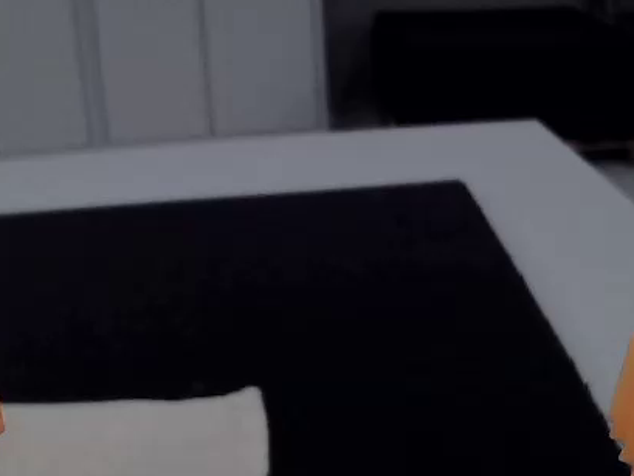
Where along the depth axis is the point at 138,109, counting from the camera, in m?

3.56 metres

Where along the depth axis is the point at 144,24, counting from the camera, in m?

3.41 metres

If I'm looking through this camera, how far away is the point at 572,141, in m?

3.13 metres

Of the point at 569,160 and the point at 265,17, which sits deeper in the scene?

The point at 265,17

ok so the point at 33,393 and the point at 188,137, which one is further away from the camera in this shot

The point at 188,137

Any idea how far the point at 144,24 is from the point at 138,109, in m?

0.37 metres

